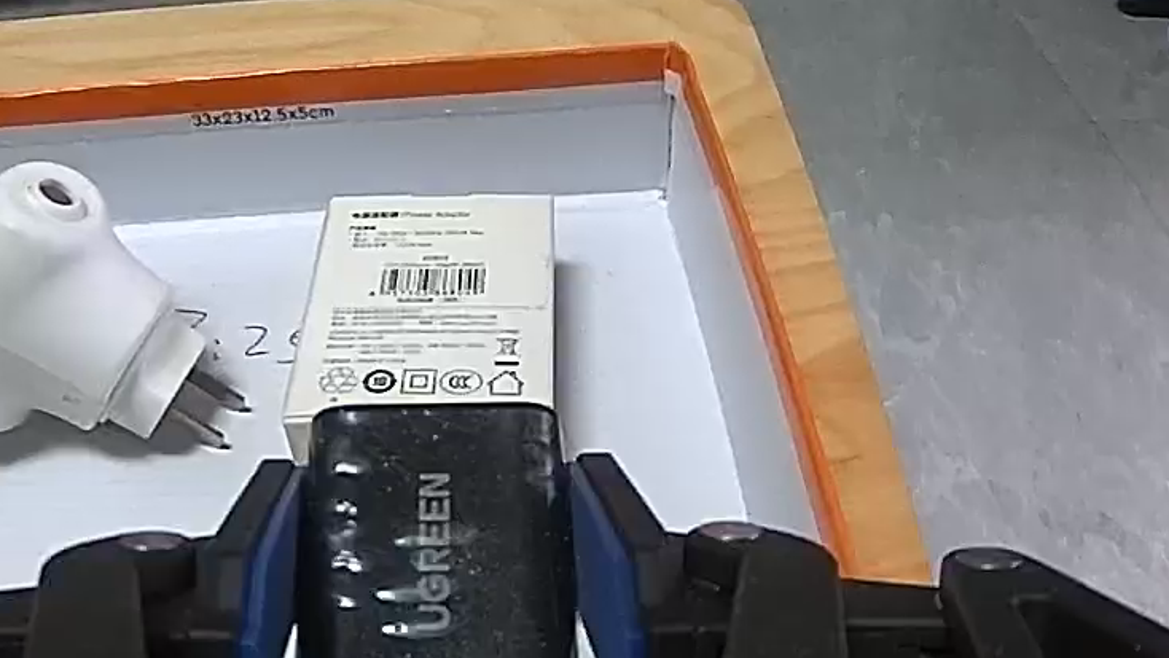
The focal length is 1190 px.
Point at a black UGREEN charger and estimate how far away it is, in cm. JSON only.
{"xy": [433, 567], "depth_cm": 12.7}
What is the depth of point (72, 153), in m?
0.335
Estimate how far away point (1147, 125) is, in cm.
98.5
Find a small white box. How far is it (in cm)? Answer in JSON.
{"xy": [430, 305], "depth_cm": 27.8}
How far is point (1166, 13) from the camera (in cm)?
111.2
